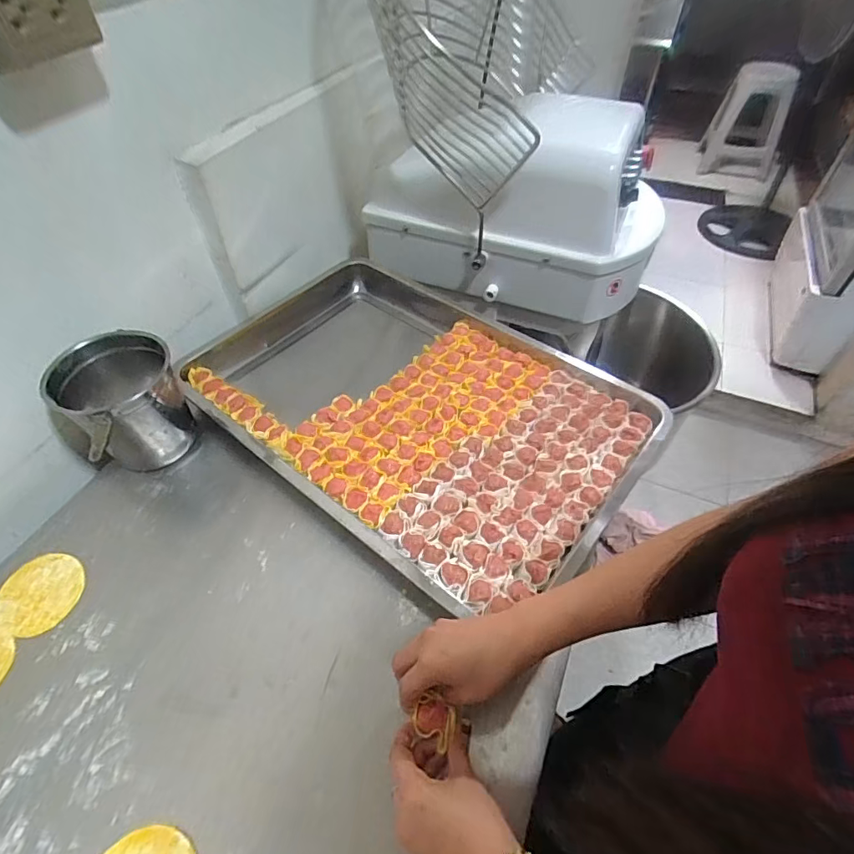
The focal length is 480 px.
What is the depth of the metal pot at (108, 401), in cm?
60.7
